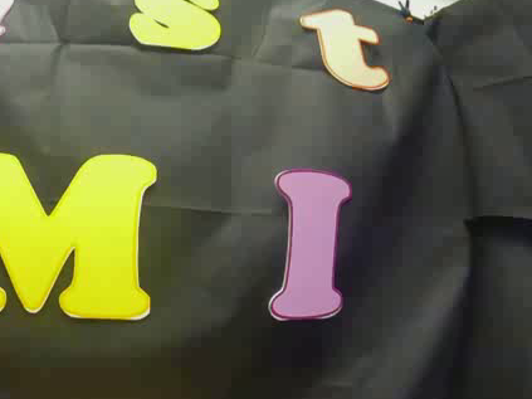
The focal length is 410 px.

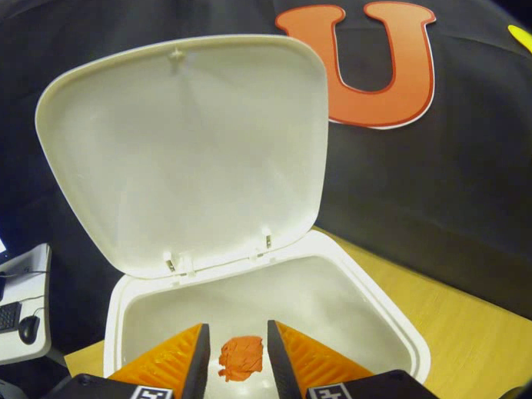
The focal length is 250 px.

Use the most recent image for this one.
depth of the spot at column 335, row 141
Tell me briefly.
Looks like 45.9 centimetres.
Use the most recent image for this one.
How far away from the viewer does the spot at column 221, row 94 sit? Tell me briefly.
I'd say 14.1 centimetres.
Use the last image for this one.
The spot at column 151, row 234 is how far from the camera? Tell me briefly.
About 17.3 centimetres from the camera.
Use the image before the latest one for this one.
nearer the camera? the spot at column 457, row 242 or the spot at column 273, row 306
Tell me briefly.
The spot at column 273, row 306 is closer.
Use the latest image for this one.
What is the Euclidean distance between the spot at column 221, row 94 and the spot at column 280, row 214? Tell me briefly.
Roughly 12.0 centimetres in a straight line.
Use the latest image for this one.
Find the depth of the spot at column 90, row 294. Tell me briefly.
Somewhere near 68.3 centimetres.
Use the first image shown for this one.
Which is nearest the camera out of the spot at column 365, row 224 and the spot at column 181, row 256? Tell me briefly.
The closer one is the spot at column 181, row 256.
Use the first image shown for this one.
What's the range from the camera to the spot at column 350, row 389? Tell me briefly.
Approximately 68.0 centimetres.
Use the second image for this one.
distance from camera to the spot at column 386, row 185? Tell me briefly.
42.1 centimetres, roughly.
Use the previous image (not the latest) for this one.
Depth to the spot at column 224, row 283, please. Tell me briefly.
Approximately 64.5 centimetres.
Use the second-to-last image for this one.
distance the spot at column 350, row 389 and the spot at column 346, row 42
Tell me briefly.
Approximately 82.1 centimetres.
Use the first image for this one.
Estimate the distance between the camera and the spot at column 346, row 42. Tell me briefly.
It's roughly 85.9 centimetres from the lens.
